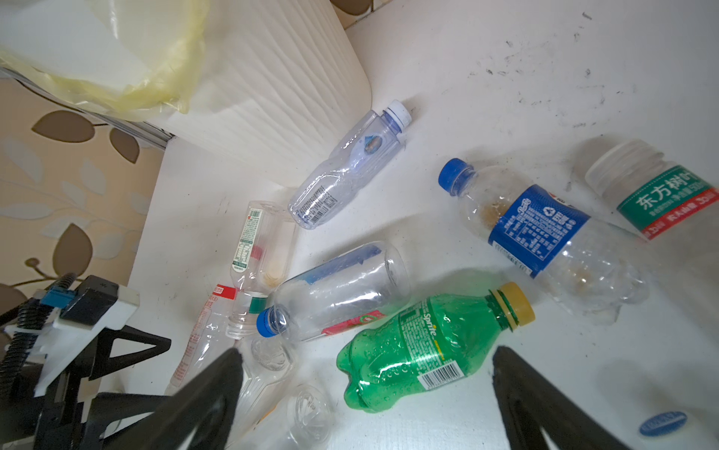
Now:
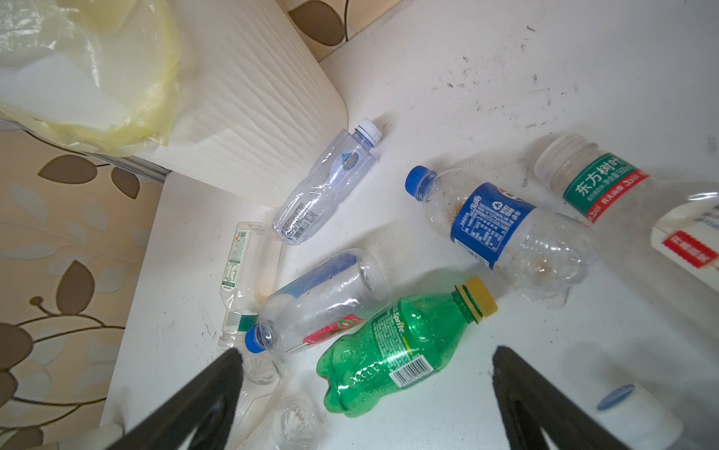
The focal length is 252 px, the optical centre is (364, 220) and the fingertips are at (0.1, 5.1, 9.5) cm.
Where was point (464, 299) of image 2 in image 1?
[500, 306]
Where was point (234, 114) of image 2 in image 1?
[259, 84]
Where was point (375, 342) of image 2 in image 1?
[403, 342]
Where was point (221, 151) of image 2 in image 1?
[241, 124]
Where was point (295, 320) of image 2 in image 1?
[312, 308]
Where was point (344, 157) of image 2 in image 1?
[367, 140]
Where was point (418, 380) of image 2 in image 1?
[446, 384]
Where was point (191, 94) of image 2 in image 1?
[215, 57]
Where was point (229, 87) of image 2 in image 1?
[256, 52]
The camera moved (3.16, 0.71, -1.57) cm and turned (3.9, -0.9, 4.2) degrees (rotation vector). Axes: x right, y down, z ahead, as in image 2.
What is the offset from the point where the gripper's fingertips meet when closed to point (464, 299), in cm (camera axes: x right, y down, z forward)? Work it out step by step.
Same point in image 1: (500, 306)
Lens distortion: small
Without the rotation = (500, 306) rotated by (-3.9, 0.9, -4.2) degrees = (515, 316)
Shift in x = 515 - 464 = 51 px
Pixels from centre = 515 - 364 = 151 px
Depth = (focal length × move right - pixels from centre × move ahead) / shift = (252 × 3.16 - 151 × (-1.57)) / 51 = (796.32 - (-237.07)) / 51 = 1033.39 / 51 = 20.3 cm
Right of the camera ≈ 7.9 cm
Down from the camera ≈ 5.9 cm
Offset = (right, down, depth) - fingertips = (7.9, 5.9, 20.3) - (0.1, 5.1, 9.5) = (7.8, 0.8, 10.8) cm
If I closed now, would that point be between the fingertips? no
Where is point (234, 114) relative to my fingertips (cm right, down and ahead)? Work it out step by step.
Same point in image 1: (259, 84)
Lens distortion: small
Without the rotation = (259, 84) rotated by (-3.9, 0.9, -4.2) degrees = (258, 114)
Shift in x = 258 - 234 = 24 px
Pixels from centre = 258 - 364 = -106 px
Depth = (focal length × move right - pixels from centre × move ahead) / shift = (252 × 3.16 - (-106) × (-1.57)) / 24 = (796.32 - 166.42) / 24 = 629.9 / 24 = 26.2 cm
Right of the camera ≈ -13.7 cm
Down from the camera ≈ -10.2 cm
Offset = (right, down, depth) - fingertips = (-13.7, -10.2, 26.2) - (0.1, 5.1, 9.5) = (-13.8, -15.3, 16.7) cm
If I closed now, would that point be between the fingertips? no
